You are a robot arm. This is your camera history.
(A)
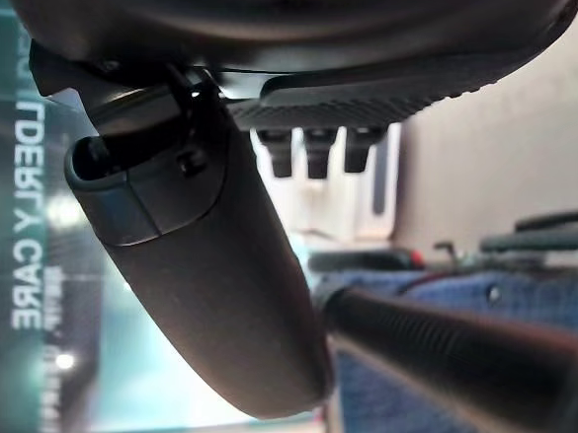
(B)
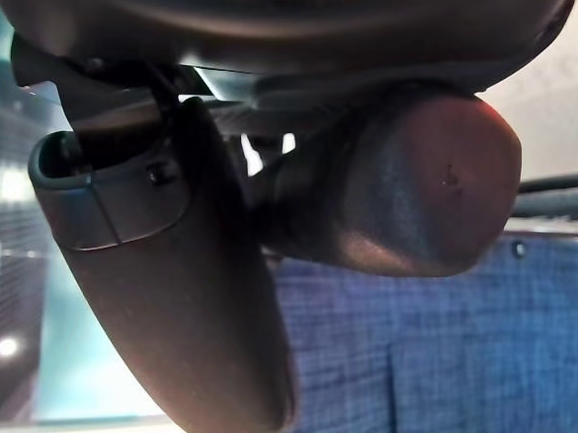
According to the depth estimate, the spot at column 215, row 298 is 3 in from the camera.
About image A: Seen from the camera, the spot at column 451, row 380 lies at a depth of 4 in.
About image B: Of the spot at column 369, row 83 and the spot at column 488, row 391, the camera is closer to the spot at column 369, row 83.
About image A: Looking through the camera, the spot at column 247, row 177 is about 3 in away.
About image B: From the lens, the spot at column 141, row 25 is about 2 in away.
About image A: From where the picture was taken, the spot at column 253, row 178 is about 3 in away.
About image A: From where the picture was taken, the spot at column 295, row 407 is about 4 in away.
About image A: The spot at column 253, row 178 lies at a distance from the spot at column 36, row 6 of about 2 in.
